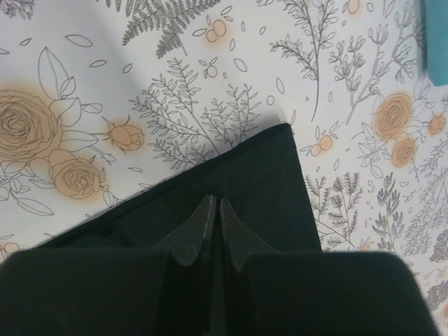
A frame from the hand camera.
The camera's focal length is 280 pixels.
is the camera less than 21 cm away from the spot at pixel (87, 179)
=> yes
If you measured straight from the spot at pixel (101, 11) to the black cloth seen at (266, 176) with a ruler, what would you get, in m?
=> 0.142 m
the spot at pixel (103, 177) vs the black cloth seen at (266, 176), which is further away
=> the black cloth seen at (266, 176)
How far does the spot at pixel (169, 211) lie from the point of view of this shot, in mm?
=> 189 mm
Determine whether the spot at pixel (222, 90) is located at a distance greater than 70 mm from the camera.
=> yes
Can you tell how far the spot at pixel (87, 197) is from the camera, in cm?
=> 17.2 cm
